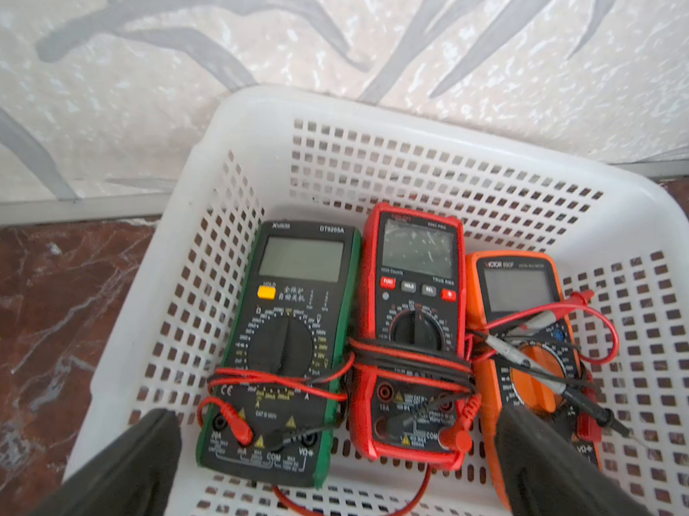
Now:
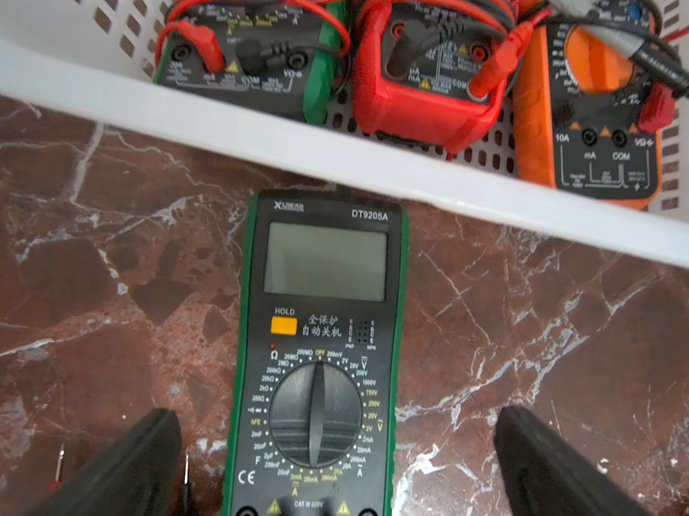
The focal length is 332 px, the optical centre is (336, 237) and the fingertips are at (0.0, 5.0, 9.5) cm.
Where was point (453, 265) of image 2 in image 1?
out of view
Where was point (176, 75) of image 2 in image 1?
[216, 447]
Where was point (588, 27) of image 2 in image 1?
[524, 371]
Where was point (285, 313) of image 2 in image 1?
out of view
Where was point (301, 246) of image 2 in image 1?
out of view
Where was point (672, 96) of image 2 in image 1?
[597, 424]
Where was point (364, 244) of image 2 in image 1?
out of view
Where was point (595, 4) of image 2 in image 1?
[527, 348]
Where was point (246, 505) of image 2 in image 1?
out of view
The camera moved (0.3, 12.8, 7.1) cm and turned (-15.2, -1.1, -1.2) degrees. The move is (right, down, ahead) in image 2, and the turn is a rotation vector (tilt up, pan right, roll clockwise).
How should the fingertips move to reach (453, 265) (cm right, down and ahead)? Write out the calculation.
Same point in image 1: out of view, so can't triangulate
Depth by eye ~ 20.5 cm
Right of the camera = (x - centre x) * depth / focal length = (453 - 336) * 20.5 / 332 = 7.2 cm
Down from the camera = (y - centre y) * depth / focal length = (265 - 237) * 20.5 / 332 = 1.7 cm
Offset = (right, down, depth) - fingertips = (7.2, 1.7, 20.5) - (0.0, 5.0, 9.5) = (7.2, -3.3, 11.0) cm
Is that point where the fingertips would close? no
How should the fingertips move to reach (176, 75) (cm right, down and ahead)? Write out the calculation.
Same point in image 1: (216, 447)
Lens distortion: small, but non-square pixels can throw off triangulation
Depth by eye ~ 15.0 cm
Right of the camera ~ -7.2 cm
Down from the camera ~ -6.8 cm
Offset = (right, down, depth) - fingertips = (-7.2, -6.8, 15.0) - (0.0, 5.0, 9.5) = (-7.2, -11.8, 5.5) cm
Is that point where the fingertips would close? no
